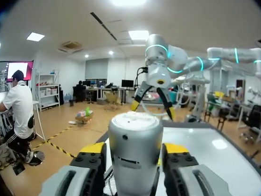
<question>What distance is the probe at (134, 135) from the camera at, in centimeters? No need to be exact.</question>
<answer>roughly 7 centimeters</answer>
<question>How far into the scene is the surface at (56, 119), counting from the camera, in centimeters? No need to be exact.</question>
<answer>roughly 231 centimeters</answer>
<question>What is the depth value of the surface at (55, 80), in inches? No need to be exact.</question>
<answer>roughly 150 inches</answer>
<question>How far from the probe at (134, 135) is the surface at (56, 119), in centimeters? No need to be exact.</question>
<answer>roughly 318 centimeters</answer>
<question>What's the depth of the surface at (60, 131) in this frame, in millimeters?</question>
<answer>roughly 1731 millimeters</answer>
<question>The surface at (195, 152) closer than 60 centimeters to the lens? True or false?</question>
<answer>true</answer>
